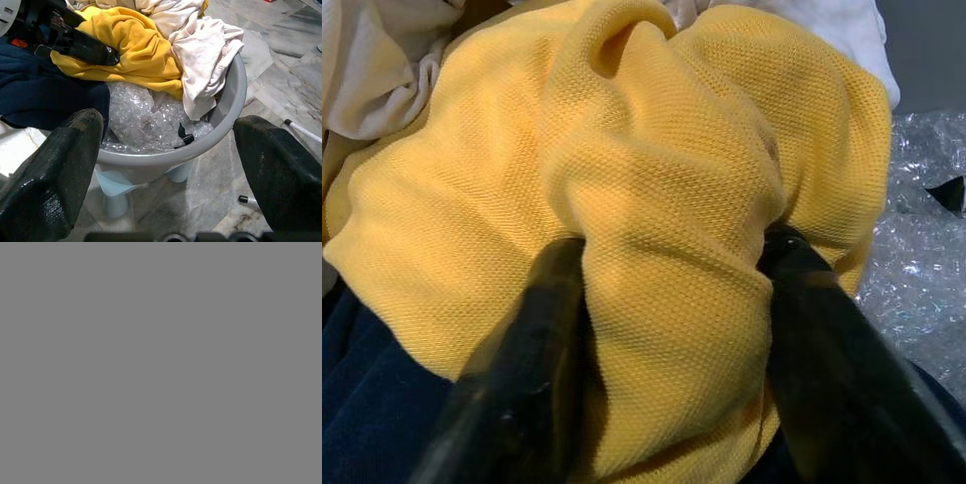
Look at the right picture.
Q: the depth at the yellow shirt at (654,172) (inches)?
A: 3 inches
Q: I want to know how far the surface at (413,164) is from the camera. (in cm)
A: 11 centimetres
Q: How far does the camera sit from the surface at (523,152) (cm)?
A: 10 centimetres
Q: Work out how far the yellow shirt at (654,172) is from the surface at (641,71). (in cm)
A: 3 centimetres
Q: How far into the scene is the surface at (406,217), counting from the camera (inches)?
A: 4 inches
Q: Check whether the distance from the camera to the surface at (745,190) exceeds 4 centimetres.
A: yes
